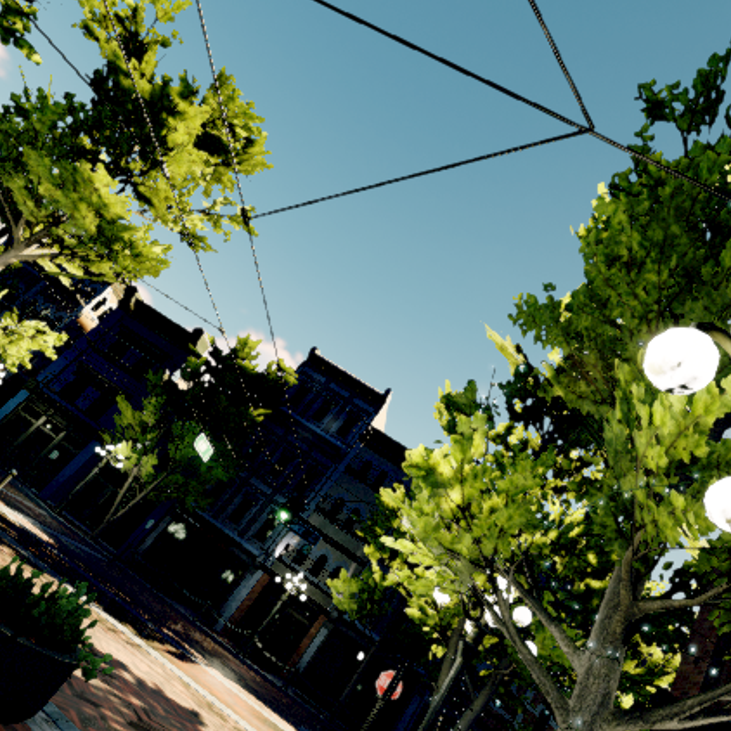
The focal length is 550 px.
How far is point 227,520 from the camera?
89.7ft

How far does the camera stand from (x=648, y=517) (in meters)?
3.40

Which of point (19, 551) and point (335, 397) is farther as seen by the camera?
point (335, 397)

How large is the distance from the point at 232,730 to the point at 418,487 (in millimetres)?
6731

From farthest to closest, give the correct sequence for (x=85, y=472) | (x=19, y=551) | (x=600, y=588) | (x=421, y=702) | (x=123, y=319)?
1. (x=123, y=319)
2. (x=85, y=472)
3. (x=421, y=702)
4. (x=19, y=551)
5. (x=600, y=588)

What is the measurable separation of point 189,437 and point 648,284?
74.5 ft

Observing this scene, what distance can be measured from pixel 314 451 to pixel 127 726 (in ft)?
78.3

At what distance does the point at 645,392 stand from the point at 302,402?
27.9m

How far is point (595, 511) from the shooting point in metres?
9.54

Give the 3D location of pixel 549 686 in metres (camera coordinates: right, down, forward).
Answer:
(1.47, 2.56, 4.09)

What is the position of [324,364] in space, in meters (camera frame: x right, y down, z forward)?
(-2.16, 0.13, 31.78)

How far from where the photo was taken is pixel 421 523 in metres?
4.71

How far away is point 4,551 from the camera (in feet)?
32.9

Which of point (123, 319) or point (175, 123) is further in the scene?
point (123, 319)

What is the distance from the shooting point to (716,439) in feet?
17.0

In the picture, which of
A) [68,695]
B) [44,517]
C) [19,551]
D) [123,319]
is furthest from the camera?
[123,319]

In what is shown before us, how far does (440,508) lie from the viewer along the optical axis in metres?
5.68

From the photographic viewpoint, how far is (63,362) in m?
31.3

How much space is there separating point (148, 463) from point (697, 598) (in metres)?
23.1

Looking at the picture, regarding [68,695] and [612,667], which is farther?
[68,695]

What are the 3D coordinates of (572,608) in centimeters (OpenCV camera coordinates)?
(368, 433, 922)

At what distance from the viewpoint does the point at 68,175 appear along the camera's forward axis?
1123 centimetres

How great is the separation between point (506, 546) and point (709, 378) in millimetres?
3157
